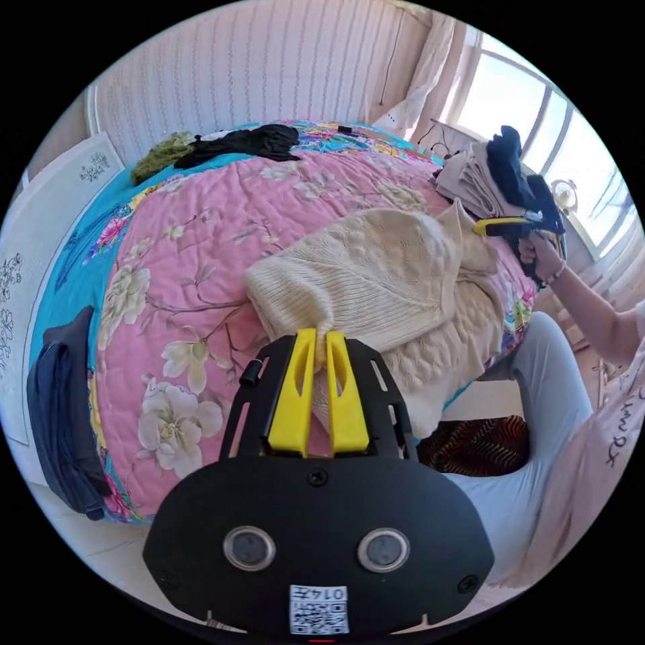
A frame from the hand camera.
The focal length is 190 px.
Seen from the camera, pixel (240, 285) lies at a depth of 27 cm.
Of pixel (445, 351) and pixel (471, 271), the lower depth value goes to pixel (445, 351).
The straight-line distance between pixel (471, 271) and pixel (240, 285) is 46 cm.
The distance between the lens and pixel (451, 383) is 28 cm.
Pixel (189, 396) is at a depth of 20 cm.
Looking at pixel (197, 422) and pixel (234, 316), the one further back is pixel (234, 316).
